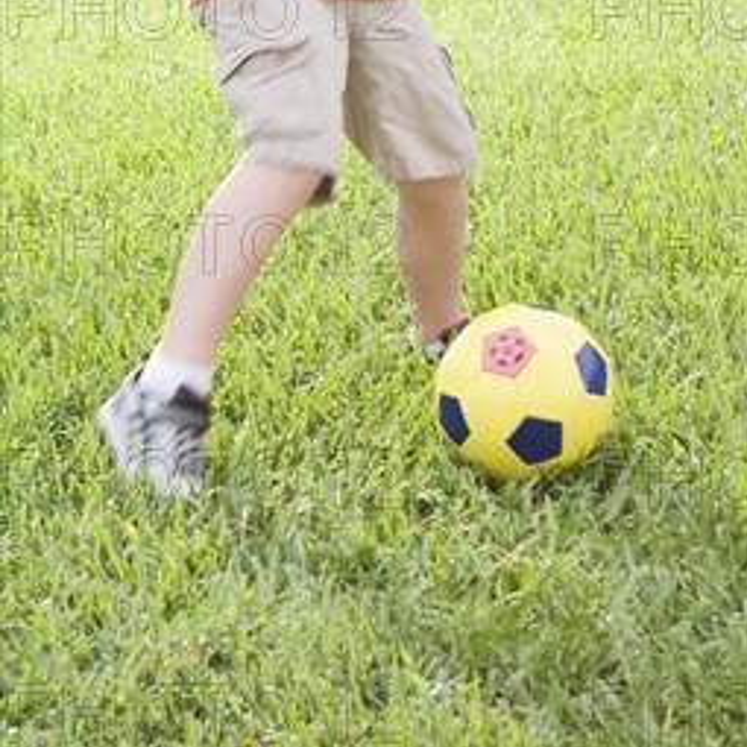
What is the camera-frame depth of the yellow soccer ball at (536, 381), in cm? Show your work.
Edges: (435, 394), (614, 394)
True size parallel to the image plane ≈ 26.9 cm
Apparent size = 614 - 435 = 179 px
Focal length ≈ 2030 px
Distance from the camera = focal length × true size / apparent size = 2030 × 26.9 / 179 = 305.1 cm
